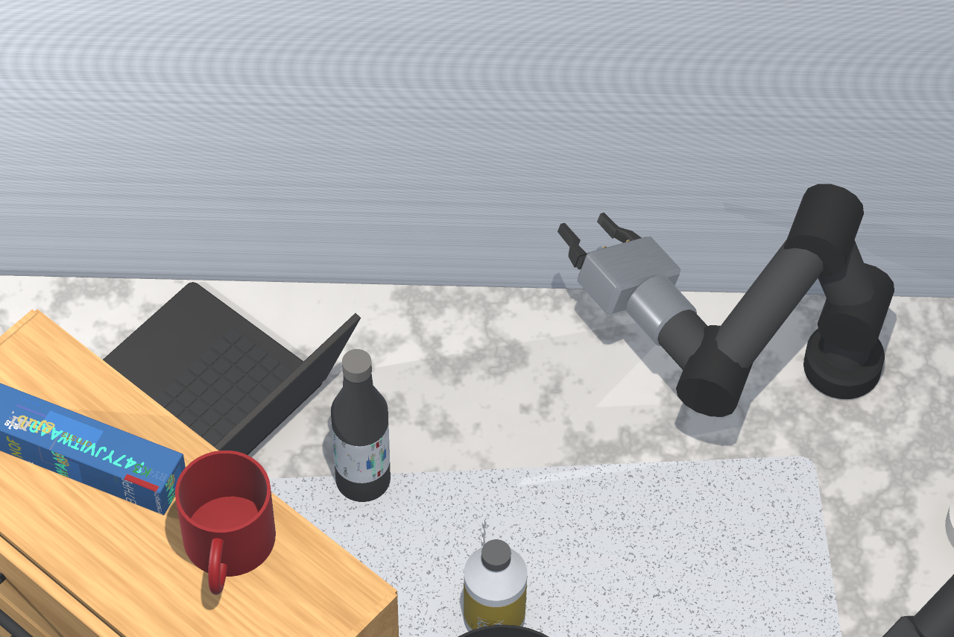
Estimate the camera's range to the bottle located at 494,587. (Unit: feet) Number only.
8.4
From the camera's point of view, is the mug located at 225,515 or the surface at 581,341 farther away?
surface at 581,341
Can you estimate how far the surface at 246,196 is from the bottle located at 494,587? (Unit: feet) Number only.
2.0
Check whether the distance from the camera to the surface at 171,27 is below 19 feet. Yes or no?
Yes
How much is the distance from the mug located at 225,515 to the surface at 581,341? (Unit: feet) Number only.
2.5
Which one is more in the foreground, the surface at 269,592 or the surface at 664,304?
surface at 269,592
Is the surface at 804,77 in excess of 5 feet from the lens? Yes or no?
Yes
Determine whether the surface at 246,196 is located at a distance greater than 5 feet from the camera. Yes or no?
Yes
